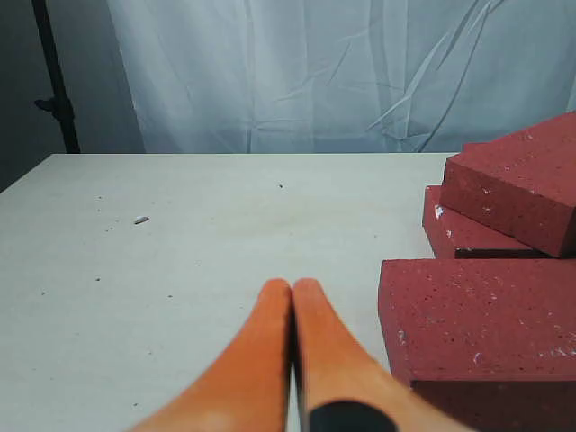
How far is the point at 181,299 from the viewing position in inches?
16.08

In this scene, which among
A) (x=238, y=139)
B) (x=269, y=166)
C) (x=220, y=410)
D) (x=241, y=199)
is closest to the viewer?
(x=220, y=410)

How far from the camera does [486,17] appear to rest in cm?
63.5

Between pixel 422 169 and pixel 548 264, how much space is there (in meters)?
0.29

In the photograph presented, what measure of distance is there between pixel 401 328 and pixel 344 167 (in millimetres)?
371

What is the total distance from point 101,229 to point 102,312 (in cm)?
14.9

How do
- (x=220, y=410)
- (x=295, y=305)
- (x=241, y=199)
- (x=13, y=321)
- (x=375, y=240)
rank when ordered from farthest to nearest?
1. (x=241, y=199)
2. (x=375, y=240)
3. (x=13, y=321)
4. (x=295, y=305)
5. (x=220, y=410)

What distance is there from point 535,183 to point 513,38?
36.2cm

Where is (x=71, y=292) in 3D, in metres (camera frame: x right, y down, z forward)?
(-0.204, 0.091, 0.424)

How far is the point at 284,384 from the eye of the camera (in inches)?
2.92

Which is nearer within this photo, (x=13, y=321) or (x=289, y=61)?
(x=13, y=321)

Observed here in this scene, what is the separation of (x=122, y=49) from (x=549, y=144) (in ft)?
1.99

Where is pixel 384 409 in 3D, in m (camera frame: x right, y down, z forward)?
(0.014, 0.030, 0.062)

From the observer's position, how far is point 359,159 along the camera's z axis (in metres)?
0.68

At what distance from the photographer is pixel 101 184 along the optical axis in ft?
2.05

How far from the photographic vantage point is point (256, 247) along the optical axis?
18.75 inches

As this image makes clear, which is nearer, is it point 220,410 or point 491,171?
point 220,410

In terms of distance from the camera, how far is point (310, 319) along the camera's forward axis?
92 mm

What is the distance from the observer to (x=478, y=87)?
2.225 feet

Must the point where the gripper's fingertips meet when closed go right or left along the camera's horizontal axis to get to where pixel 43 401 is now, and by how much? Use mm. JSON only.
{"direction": "left", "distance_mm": 175}

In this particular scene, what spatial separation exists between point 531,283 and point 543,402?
9.3cm

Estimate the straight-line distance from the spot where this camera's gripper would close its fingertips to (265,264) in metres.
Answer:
0.33

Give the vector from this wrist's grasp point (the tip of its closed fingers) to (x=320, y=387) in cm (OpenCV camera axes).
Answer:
(0.4, -0.2, -5.1)

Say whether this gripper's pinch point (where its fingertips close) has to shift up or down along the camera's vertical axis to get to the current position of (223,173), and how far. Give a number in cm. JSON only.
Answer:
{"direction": "up", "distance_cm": 6.5}

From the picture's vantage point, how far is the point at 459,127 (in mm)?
705

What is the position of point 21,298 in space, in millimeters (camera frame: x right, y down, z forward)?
(-248, 96, 418)

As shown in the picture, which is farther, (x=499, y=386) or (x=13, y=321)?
(x=13, y=321)
